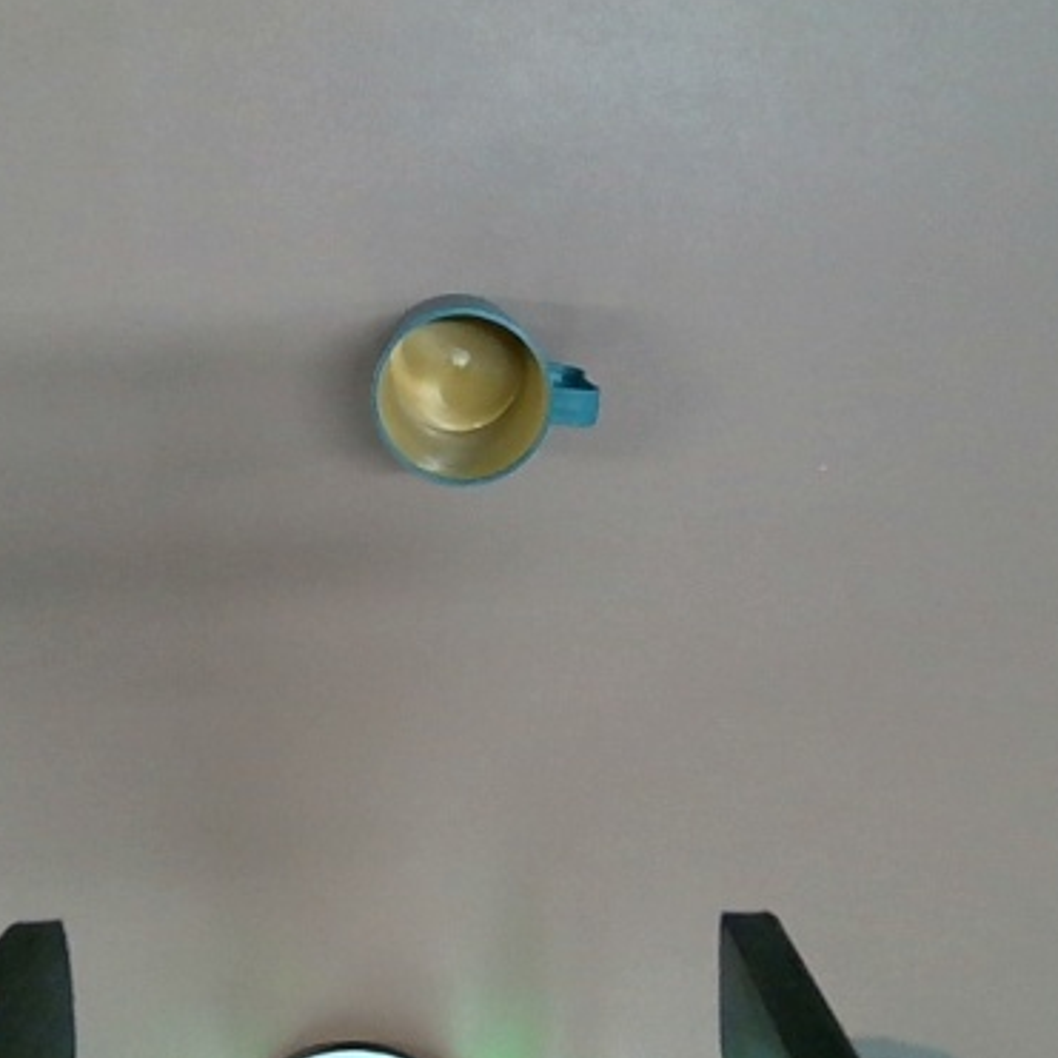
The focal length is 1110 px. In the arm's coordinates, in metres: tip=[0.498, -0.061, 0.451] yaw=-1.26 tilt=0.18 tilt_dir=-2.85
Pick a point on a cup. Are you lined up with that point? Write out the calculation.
Cup: pixel (471, 394)
Going straight down, the gripper lands at: (442, 403)
Gap right in the image ≈ 0.016 m
Gap up in the image ≈ 0.005 m
Image right, in the arm's axes = (cos(yaw), sin(yaw)) = (cos(-1.26), sin(-1.26)) = (0.306, -0.952)
Image up, in the arm's axes = (-sin(yaw), cos(yaw)) = (0.952, 0.306)
Move = gap right · image right + gap up · image up = 0.016 · (0.306, -0.952) + 0.005 · (0.952, 0.306) = (0.010, -0.014) m
Goal = tip + move = (0.498, -0.061) + (0.010, -0.014) = (0.508, -0.075) m
Length of the move = √(0.010² + (-0.014)²) = 0.017 m
Lined up (within 0.02 m)? 0.017 < 0.02, so yes
